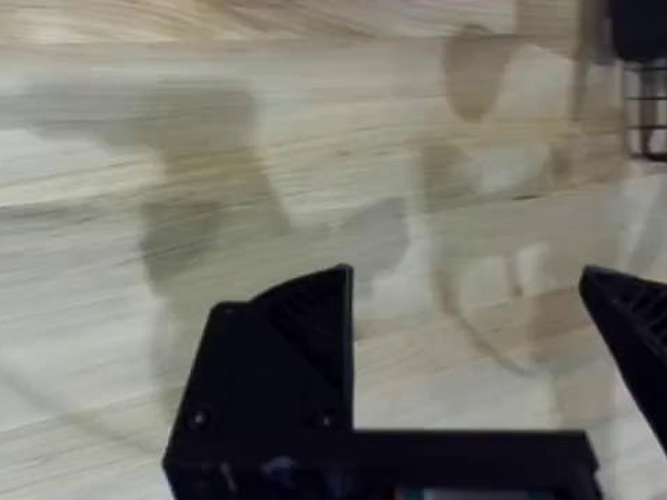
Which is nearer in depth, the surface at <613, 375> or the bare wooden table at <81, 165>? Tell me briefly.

The bare wooden table at <81, 165> is the nearer one.

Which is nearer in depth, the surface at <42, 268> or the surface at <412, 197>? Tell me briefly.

The surface at <42, 268> is the nearer one.

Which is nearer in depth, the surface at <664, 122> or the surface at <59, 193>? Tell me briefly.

The surface at <59, 193> is the nearer one.

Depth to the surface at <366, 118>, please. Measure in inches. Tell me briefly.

About 15.4 in.

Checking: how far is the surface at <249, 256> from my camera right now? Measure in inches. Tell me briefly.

About 14.5 in.

